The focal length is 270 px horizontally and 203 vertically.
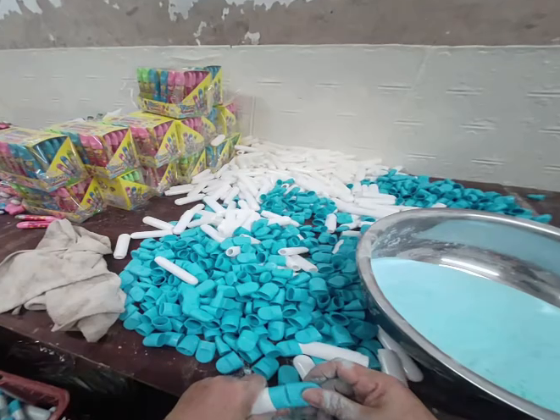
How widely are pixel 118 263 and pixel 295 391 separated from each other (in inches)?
15.15

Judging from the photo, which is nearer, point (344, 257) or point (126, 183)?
point (344, 257)

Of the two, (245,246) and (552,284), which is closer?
(245,246)

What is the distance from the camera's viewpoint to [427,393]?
1.060ft

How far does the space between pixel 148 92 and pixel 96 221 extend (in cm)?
42.1

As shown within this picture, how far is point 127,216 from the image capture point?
0.570 m

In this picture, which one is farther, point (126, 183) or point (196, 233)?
point (126, 183)

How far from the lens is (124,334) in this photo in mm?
300

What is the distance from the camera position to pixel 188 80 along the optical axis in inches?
23.14

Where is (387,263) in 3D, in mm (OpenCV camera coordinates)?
(168, 120, 474)

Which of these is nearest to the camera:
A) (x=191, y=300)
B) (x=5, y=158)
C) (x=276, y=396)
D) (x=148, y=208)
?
(x=276, y=396)

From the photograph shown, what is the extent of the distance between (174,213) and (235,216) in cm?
16.2

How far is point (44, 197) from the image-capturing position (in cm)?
48.8

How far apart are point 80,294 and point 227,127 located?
2.402ft

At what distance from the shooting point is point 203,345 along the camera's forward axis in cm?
30.0

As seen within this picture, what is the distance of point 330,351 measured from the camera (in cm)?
31.9

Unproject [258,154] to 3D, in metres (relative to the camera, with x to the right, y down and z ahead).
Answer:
(-0.077, -0.229, 0.895)

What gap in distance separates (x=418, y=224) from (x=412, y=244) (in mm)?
58

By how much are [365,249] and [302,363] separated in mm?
208

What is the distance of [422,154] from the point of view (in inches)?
37.39

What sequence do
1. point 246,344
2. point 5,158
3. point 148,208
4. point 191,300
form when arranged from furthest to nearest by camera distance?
1. point 148,208
2. point 5,158
3. point 191,300
4. point 246,344

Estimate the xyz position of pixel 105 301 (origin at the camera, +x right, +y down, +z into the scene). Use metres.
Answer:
(-0.236, 0.164, 0.300)

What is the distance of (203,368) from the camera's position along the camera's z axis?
0.926ft
